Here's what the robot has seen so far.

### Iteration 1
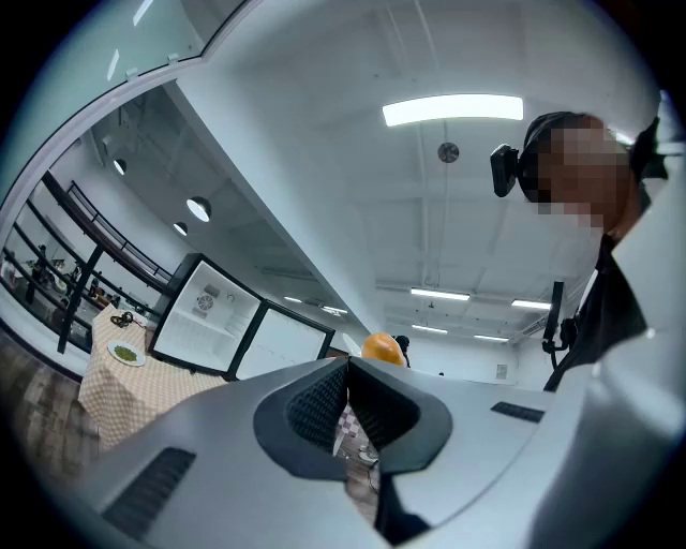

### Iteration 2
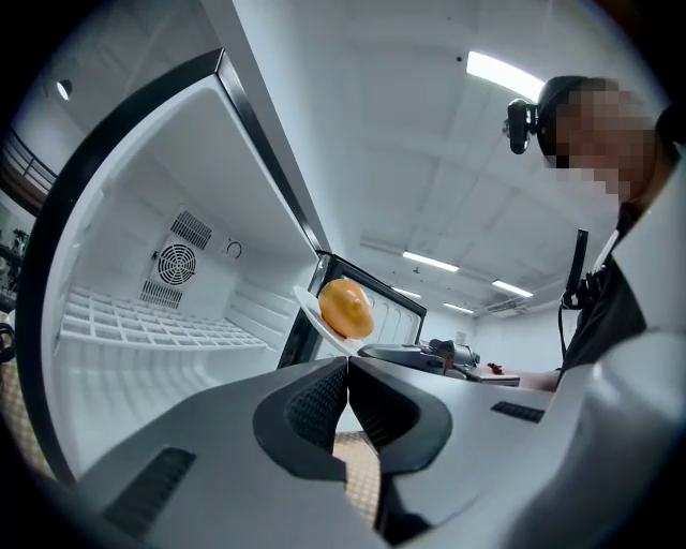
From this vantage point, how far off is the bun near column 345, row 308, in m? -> 0.20 meters
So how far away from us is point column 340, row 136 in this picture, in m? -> 1.66 meters
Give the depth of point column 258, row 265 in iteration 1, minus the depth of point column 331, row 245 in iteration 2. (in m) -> 2.55 meters
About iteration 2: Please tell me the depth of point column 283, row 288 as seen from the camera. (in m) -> 0.39 meters
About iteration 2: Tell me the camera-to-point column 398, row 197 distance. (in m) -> 2.88 meters
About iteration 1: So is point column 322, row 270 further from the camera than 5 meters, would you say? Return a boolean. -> False
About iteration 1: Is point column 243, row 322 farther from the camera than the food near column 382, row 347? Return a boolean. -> True
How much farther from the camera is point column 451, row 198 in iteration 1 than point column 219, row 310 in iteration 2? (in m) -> 1.80 meters
